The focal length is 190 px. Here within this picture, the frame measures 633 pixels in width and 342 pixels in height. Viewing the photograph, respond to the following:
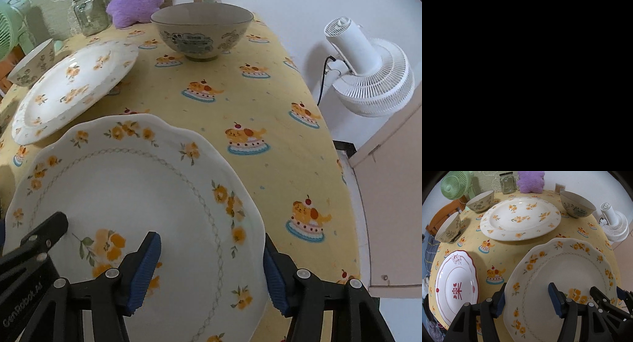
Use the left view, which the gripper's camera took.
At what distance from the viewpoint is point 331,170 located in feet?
0.51

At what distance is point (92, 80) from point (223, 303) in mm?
294

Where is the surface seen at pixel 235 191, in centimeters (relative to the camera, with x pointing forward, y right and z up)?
(10.6, 1.4, -1.1)

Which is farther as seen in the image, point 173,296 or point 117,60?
point 117,60

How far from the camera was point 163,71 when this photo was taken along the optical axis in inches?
8.40

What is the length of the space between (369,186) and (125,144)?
1.24 metres

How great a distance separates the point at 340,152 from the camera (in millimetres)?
1046

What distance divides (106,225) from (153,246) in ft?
0.17

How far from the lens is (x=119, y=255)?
0.11 meters

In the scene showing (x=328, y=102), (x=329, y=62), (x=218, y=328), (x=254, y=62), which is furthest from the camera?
(x=328, y=102)

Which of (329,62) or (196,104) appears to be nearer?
(196,104)

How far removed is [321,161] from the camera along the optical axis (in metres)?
0.16

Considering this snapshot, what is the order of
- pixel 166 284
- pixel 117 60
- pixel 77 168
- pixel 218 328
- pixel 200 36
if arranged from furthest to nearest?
pixel 117 60, pixel 200 36, pixel 77 168, pixel 166 284, pixel 218 328

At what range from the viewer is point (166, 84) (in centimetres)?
19.9

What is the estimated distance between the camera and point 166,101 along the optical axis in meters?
0.19

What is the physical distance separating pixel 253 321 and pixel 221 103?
0.18m

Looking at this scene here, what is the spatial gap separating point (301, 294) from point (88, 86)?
0.30 m

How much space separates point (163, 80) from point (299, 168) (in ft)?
0.59

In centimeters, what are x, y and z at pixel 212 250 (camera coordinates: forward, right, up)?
(10.8, 0.1, -4.8)

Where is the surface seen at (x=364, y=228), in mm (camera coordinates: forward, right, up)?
(830, 942, -322)

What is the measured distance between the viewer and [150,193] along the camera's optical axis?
12.8cm

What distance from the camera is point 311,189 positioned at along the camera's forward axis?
146mm

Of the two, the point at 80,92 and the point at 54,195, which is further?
the point at 80,92
